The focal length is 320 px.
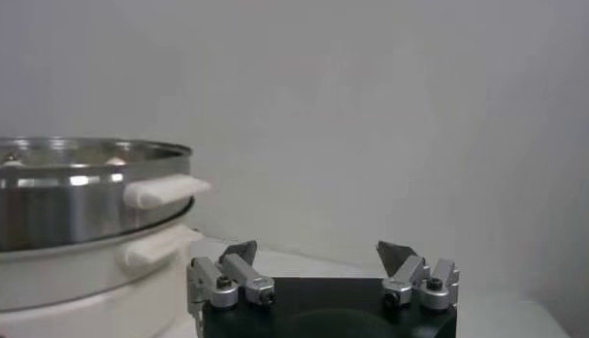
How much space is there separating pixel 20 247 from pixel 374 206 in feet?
1.611

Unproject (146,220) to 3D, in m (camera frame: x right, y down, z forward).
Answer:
(-0.158, 0.055, 0.341)

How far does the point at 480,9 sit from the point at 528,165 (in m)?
0.257

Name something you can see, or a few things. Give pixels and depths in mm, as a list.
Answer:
- steamer [68, 200]: 284 mm

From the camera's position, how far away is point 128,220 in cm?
32.2

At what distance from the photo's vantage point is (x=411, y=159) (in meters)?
0.550

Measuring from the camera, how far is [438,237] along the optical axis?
1.825 feet

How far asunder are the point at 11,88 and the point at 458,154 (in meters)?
1.099

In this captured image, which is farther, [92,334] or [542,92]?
[542,92]

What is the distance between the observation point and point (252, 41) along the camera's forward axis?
0.621m

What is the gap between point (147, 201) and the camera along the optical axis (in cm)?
31.0

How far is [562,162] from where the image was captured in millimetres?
478

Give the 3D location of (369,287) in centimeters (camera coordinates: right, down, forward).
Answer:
(3.9, 6.1, 16.2)

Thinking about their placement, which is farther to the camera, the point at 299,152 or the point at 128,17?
the point at 128,17

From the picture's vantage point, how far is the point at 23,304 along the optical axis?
28.8 cm

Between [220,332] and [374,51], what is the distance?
1.722 ft

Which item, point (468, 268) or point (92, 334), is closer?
point (92, 334)

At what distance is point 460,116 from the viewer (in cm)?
51.5
